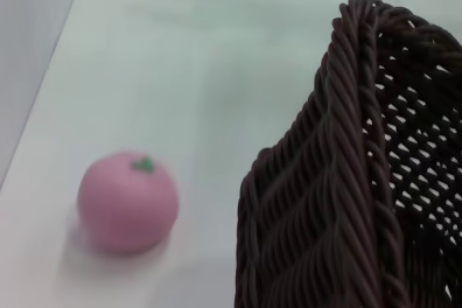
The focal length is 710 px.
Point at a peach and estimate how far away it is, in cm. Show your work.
Location: (128, 201)
Opposite edges: (128, 151), (128, 254)
Apparent size = 254 - 151 = 103 px
Real size ~ 6.5 cm
Distance from the camera = focal length * real size / apparent size = 710 * 6.5 / 103 = 44.8 cm
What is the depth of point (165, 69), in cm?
60.8
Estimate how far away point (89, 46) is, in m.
0.642
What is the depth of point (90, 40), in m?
0.649
